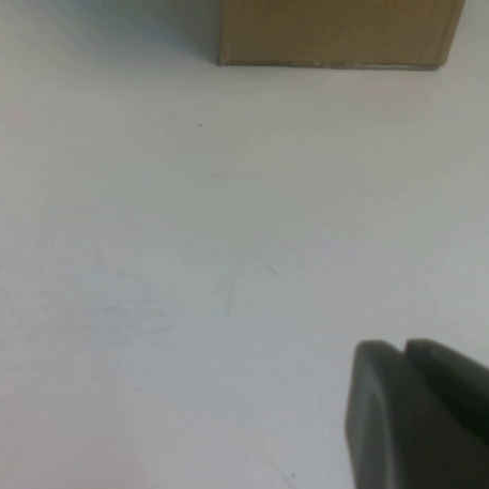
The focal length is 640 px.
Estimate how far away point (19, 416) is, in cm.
26.2
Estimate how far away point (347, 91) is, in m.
0.430
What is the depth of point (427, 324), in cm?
28.5
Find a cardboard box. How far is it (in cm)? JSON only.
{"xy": [340, 33], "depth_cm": 44.1}
